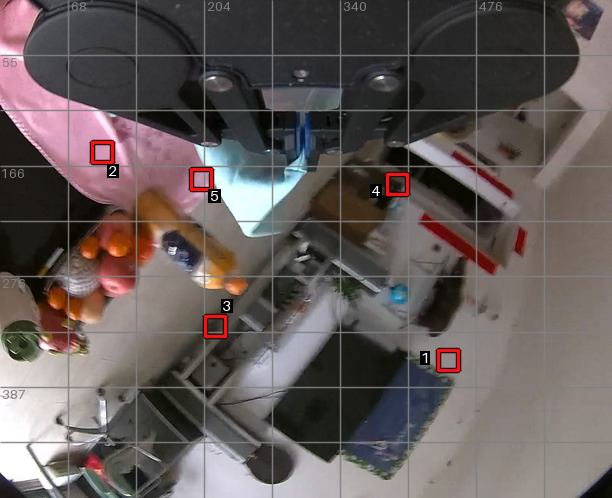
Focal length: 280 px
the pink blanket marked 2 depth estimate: 0.38m
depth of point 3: 2.22m
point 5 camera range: 0.65m
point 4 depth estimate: 2.65m
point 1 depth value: 2.15m
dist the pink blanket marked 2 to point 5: 0.28m
